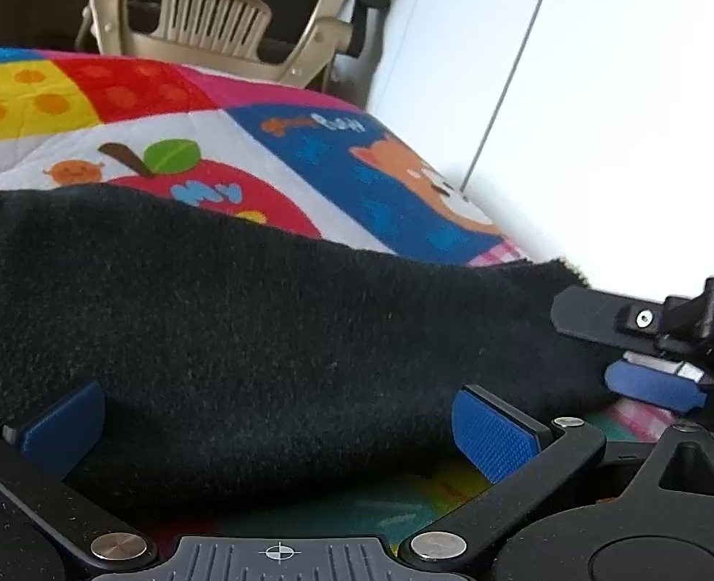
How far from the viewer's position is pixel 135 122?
0.298 meters

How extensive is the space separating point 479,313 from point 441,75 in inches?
22.42

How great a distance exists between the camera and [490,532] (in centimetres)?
6.7

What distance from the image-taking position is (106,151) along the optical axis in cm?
26.6

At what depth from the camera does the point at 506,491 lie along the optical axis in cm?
7.7

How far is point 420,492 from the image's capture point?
173 mm

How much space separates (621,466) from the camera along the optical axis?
8.8 cm

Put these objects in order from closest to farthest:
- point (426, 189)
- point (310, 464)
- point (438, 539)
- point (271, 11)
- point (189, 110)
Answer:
point (438, 539) → point (310, 464) → point (189, 110) → point (426, 189) → point (271, 11)

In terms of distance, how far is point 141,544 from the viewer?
0.194 ft

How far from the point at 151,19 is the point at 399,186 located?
0.709 metres

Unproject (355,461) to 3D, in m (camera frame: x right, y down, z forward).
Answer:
(0.001, 0.051, 0.158)

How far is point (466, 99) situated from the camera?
657 mm

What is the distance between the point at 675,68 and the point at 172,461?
437 mm

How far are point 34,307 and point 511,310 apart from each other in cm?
20.7

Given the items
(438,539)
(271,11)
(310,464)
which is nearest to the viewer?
(438,539)

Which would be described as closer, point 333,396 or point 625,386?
point 333,396

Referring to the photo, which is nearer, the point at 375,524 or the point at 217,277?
the point at 375,524

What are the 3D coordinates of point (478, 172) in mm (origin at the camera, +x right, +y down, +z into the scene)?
(144, -134, 614)

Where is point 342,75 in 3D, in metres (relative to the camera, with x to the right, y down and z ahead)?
(-0.022, -0.440, 1.058)

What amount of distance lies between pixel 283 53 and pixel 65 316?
2.821 ft

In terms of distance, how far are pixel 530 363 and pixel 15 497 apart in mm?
214

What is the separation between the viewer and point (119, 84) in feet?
1.048
